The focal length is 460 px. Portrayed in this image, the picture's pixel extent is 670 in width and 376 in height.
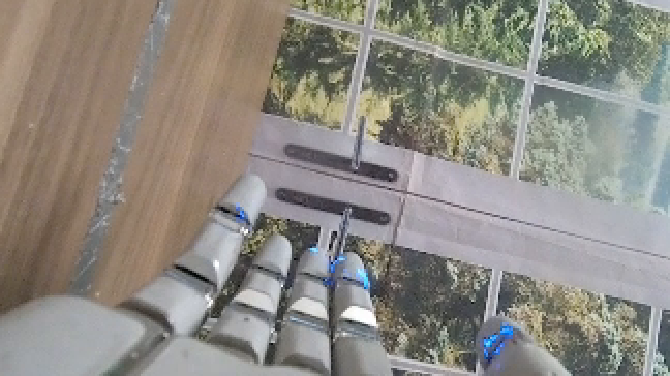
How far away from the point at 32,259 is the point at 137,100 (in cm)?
8.8

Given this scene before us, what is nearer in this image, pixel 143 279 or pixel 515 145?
pixel 143 279

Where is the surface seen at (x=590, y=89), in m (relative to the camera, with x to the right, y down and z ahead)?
(0.301, -0.105, 0.537)

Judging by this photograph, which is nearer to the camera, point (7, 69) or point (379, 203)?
point (7, 69)

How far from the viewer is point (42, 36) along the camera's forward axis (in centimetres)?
16.8

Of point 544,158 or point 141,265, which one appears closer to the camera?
point 141,265

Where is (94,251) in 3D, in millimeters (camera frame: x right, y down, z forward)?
(-112, 29, 227)

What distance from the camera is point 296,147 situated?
0.513 metres

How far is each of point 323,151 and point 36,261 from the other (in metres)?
0.349

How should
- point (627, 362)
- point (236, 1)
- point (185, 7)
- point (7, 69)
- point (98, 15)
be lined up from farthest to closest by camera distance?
point (627, 362)
point (236, 1)
point (185, 7)
point (98, 15)
point (7, 69)

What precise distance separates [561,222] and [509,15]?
23.1 cm

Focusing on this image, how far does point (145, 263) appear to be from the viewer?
0.955ft

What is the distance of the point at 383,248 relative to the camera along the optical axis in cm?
49.6

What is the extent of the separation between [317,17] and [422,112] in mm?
152

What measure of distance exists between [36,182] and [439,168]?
40.5cm

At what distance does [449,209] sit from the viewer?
1.651 feet

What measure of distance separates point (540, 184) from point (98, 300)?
1.484 ft

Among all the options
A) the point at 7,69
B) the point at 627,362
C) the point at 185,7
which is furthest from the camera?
the point at 627,362

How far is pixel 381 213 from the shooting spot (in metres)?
0.502

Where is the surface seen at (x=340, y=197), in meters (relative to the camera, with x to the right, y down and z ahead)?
(0.008, 0.012, 0.504)

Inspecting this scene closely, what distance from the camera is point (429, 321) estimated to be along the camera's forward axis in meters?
0.482

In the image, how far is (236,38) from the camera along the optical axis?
37.5cm

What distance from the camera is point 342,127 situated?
1.710 ft
